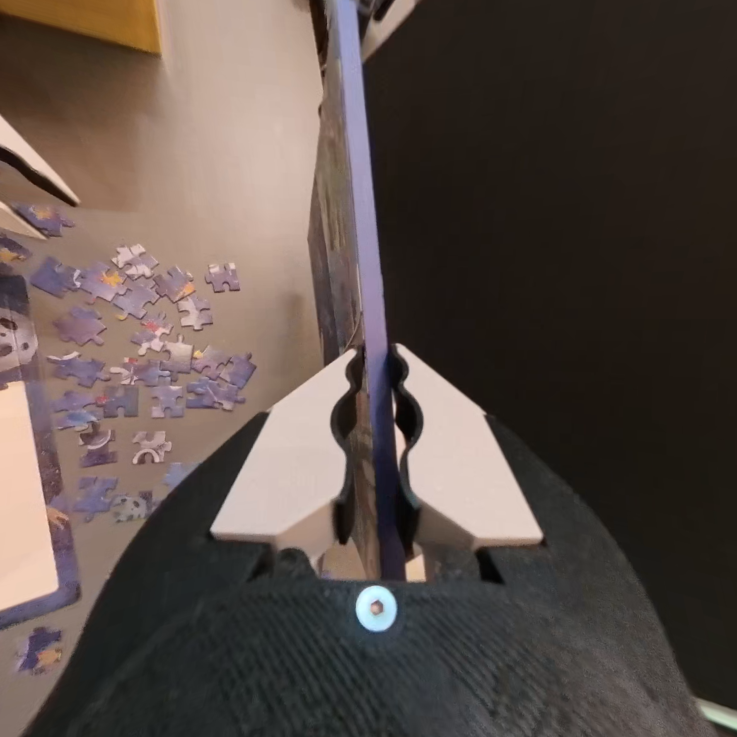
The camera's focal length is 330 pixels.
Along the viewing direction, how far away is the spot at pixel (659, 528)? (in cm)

approximately 16.8 centimetres

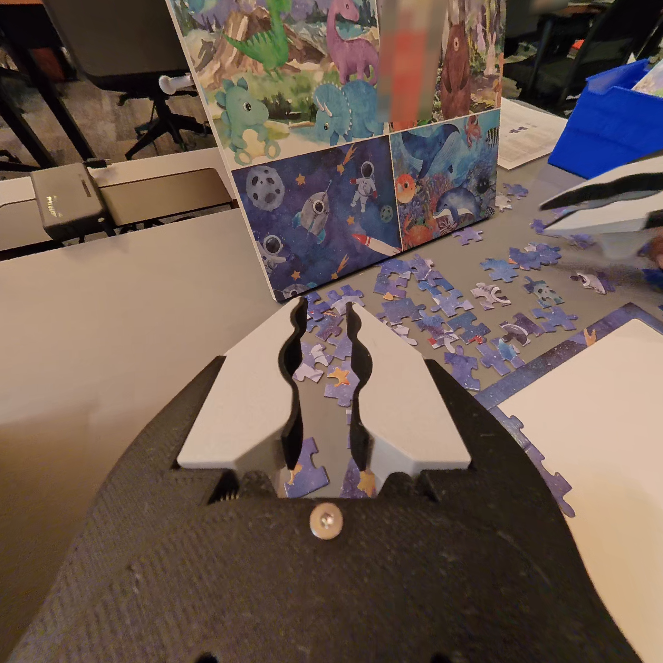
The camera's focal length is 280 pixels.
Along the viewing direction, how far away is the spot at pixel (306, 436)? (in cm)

approximately 20.5 centimetres

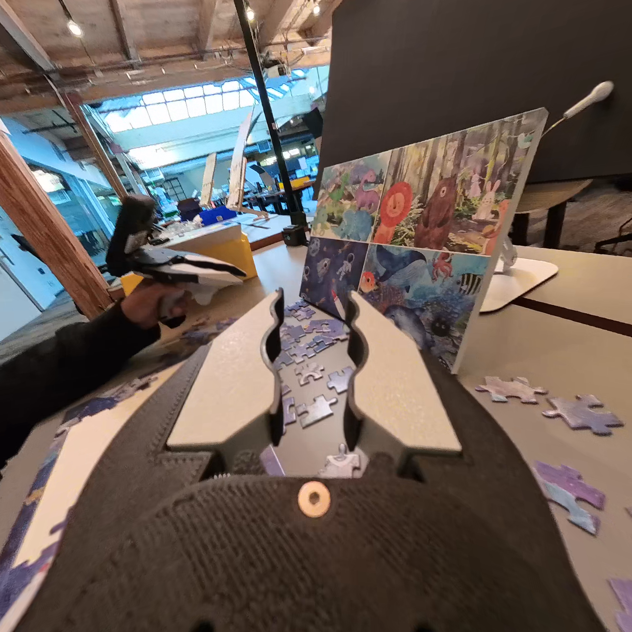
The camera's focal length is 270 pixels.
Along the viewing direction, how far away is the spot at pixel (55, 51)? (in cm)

approximately 394.1 centimetres

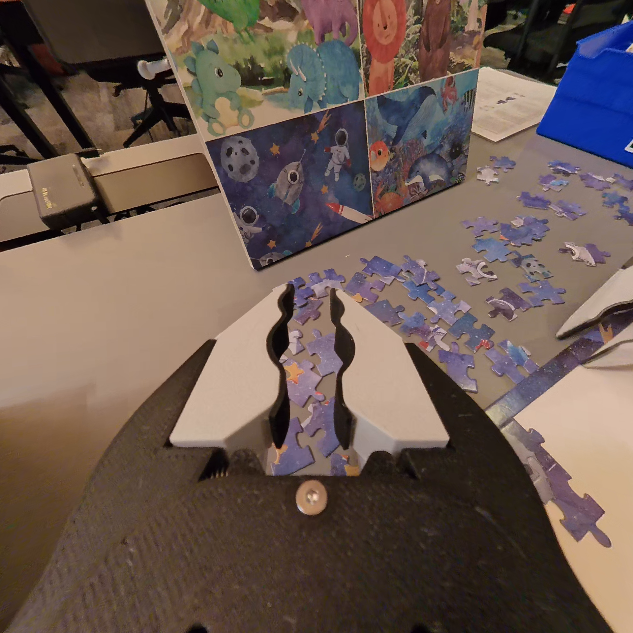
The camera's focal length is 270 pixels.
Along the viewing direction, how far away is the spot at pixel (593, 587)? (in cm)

approximately 14.2 centimetres

